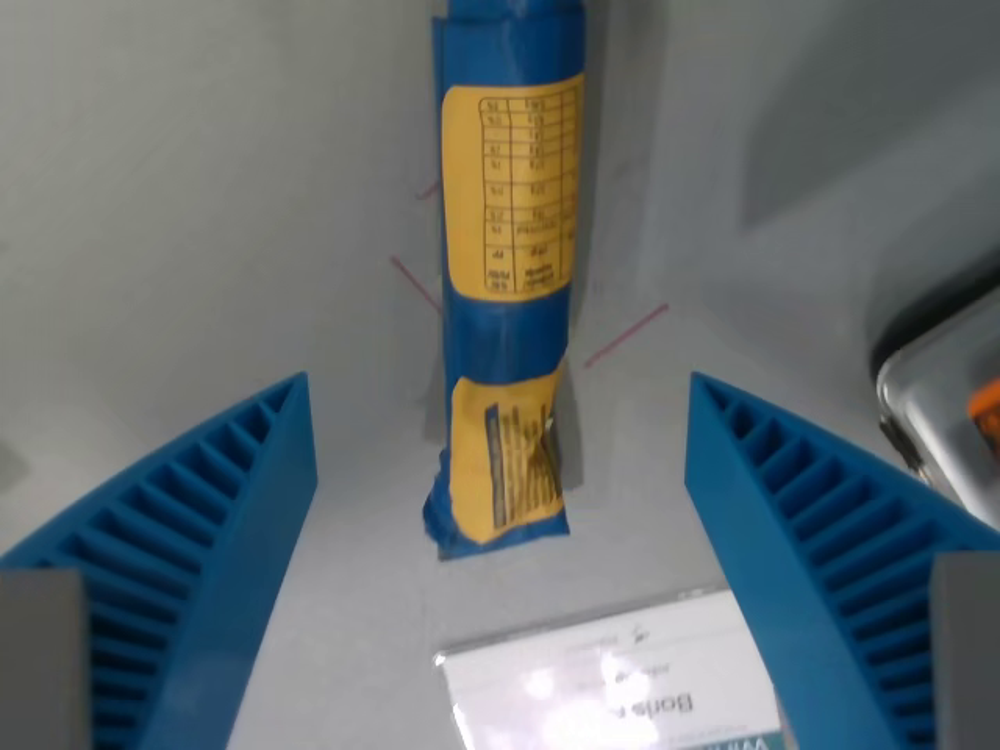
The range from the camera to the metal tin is 10 inches.
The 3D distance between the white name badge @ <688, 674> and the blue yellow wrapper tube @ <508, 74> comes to 8 inches.
